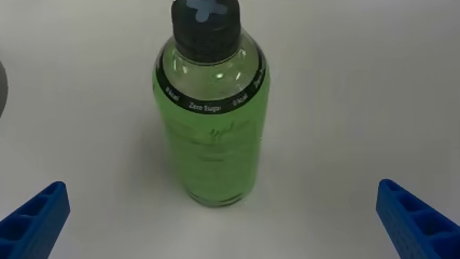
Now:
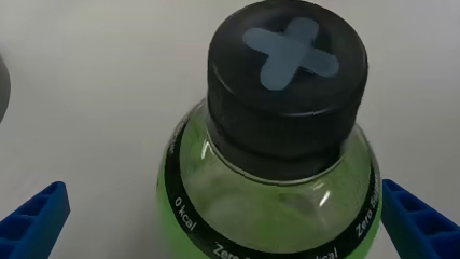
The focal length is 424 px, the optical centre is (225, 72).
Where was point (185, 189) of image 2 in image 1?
[170, 82]
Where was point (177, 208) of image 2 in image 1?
[167, 92]
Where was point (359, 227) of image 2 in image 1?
[255, 82]
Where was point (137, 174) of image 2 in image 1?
[124, 114]
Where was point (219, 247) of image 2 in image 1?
[191, 103]
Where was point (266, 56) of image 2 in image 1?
[196, 10]
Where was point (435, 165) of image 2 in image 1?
[331, 67]
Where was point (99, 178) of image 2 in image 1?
[97, 122]
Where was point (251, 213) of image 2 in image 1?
[203, 83]
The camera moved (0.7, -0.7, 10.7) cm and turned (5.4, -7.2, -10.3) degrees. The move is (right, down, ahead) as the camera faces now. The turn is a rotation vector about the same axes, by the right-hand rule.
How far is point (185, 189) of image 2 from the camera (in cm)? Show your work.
Same point in image 1: (170, 82)
Lens distortion: small
With the camera's turn undone = (170, 82) rotated by (-5.4, 7.2, 10.3) degrees = (219, 117)
Shift in y = 117 − 189 = -72 px
Pixels from centre = 117 − 72 = 45 px
Depth = (focal length × move down − pixels from centre × move ahead) / shift = (424 × (-0.7) − 45 × 10.7) / (-72) = (-296.8 − 481.5) / (-72) = -778.3 / (-72) = 10.8 cm
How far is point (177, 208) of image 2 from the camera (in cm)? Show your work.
Same point in image 1: (167, 92)
Lens distortion: small
With the camera's turn undone = (167, 92) rotated by (-5.4, 7.2, 10.3) degrees = (214, 126)
Shift in y = 126 − 208 = -82 px
Pixels from centre = 126 − 72 = 54 px
Depth = (focal length × move down − pixels from centre × move ahead) / shift = (424 × (-0.7) − 54 × 10.7) / (-82) = (-296.8 − 577.8) / (-82) = -874.6 / (-82) = 10.7 cm
